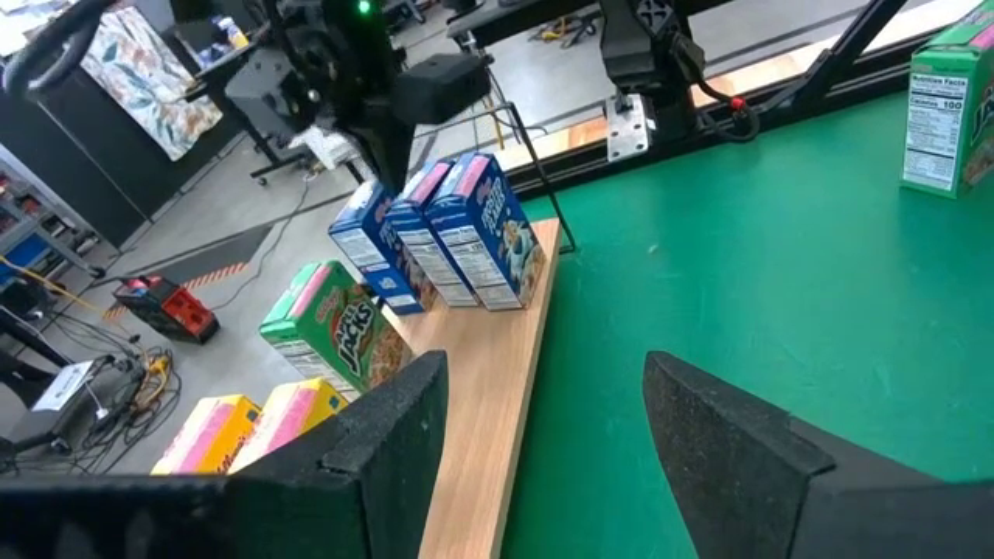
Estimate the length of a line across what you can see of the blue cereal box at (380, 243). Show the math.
True size: about 12.8 cm
Edges: (349, 202), (428, 307)
Apparent size = sqrt((428 - 349)^2 + (307 - 202)^2) = 131 px
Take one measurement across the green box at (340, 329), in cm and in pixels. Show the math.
True size: about 7.9 cm
Edges: (300, 370), (370, 300)
Apparent size = sqrt((370 - 300)^2 + (370 - 300)^2) = 99 px
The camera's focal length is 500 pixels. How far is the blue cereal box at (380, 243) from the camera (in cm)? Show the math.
Depth = focal length * true size / apparent size = 500 * 12.8 / 131 = 48.9 cm
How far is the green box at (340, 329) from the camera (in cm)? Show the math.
Depth = focal length * true size / apparent size = 500 * 7.9 / 99 = 39.9 cm
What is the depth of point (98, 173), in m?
4.433
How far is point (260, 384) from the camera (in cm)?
216.0
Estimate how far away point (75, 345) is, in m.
3.206
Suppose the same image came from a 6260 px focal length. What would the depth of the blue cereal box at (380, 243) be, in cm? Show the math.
Depth = focal length * true size / apparent size = 6260 * 12.8 / 131 = 611.7 cm
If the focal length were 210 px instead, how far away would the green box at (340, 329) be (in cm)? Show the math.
Depth = focal length * true size / apparent size = 210 * 7.9 / 99 = 16.8 cm
